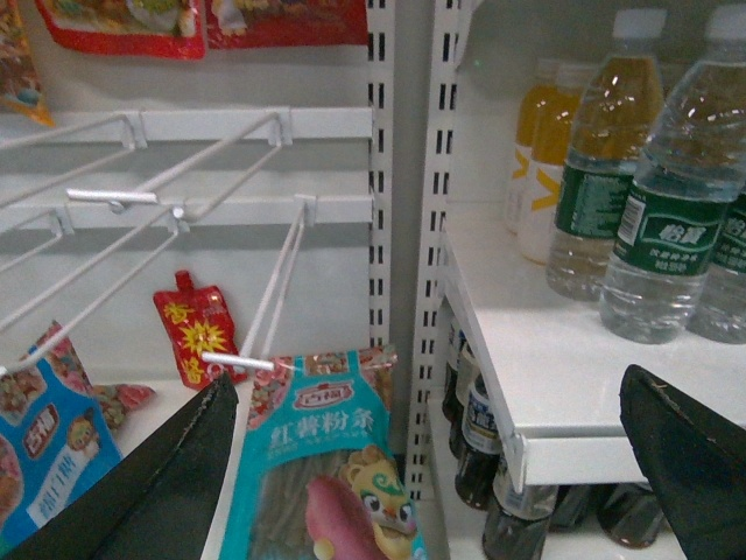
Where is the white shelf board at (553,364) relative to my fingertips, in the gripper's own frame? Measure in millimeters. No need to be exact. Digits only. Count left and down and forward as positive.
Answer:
(-113, 147, 190)
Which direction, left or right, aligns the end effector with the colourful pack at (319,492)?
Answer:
left
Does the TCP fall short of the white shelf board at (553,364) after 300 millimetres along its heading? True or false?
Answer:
False.
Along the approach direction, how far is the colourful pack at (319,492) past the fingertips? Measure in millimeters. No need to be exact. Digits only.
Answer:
222
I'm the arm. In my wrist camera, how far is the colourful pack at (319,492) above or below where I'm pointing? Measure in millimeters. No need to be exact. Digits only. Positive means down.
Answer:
336
